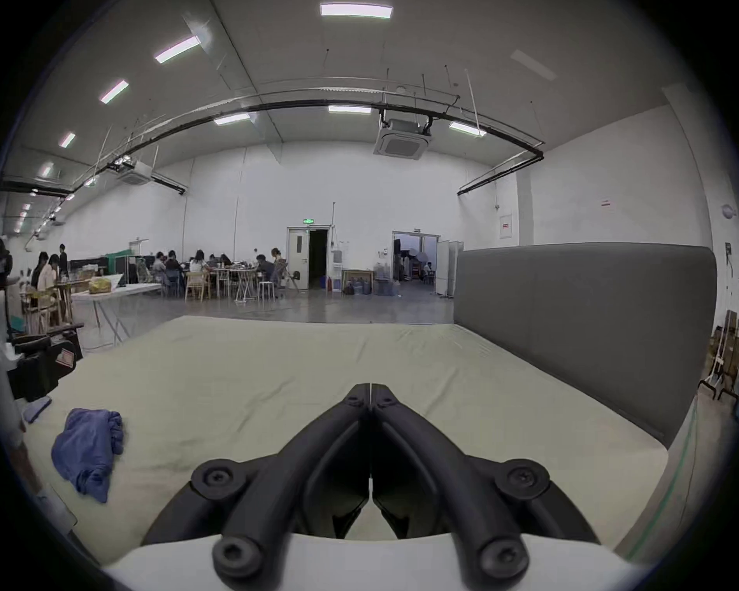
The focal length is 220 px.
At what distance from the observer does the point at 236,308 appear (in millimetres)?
3917

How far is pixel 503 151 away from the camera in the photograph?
5954 millimetres

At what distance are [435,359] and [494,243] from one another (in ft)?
28.931

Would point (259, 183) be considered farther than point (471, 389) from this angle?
Yes

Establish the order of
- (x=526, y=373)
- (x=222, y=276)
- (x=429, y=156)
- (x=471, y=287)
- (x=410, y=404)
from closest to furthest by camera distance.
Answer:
(x=410, y=404)
(x=526, y=373)
(x=471, y=287)
(x=222, y=276)
(x=429, y=156)

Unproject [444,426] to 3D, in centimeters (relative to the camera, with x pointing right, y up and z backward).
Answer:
(18.0, -31.4, -45.1)

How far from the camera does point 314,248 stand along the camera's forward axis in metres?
7.463

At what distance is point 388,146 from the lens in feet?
12.281

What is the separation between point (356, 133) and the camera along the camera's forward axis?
6194 millimetres

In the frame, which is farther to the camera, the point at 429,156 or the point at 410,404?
the point at 429,156

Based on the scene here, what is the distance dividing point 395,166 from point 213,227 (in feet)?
22.900

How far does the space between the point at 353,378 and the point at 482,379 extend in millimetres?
446

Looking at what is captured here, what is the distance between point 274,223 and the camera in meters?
6.883

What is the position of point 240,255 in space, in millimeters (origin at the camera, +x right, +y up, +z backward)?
(-4519, 1415, -6861)

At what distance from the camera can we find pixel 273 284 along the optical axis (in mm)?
5098

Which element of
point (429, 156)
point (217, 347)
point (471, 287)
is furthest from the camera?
point (429, 156)

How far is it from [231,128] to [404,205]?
658.6 centimetres

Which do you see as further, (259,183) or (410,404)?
(259,183)

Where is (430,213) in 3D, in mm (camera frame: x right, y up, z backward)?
(2223, 2964, -7476)

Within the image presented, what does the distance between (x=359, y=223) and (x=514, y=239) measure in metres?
5.636

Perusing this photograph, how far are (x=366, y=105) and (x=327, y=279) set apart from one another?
17.310 ft

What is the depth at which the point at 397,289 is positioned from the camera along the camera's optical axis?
6.867 m

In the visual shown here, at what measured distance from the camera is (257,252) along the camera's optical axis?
6.946 meters
